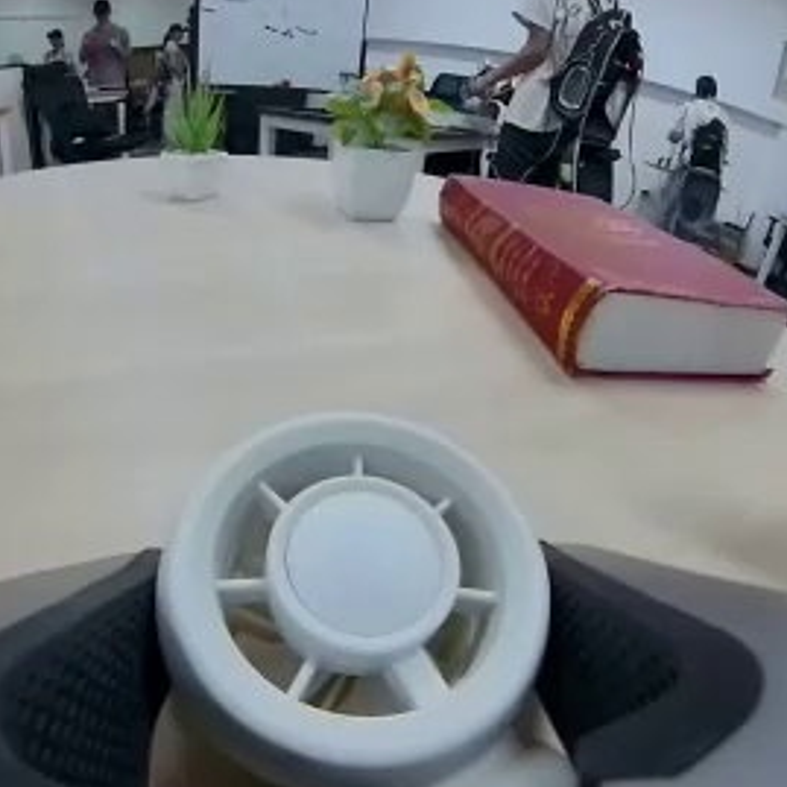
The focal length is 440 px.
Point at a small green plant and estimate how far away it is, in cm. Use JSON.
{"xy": [381, 112], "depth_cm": 37.2}
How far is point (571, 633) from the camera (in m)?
0.081
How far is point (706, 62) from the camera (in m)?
2.939
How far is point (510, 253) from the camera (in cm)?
28.0
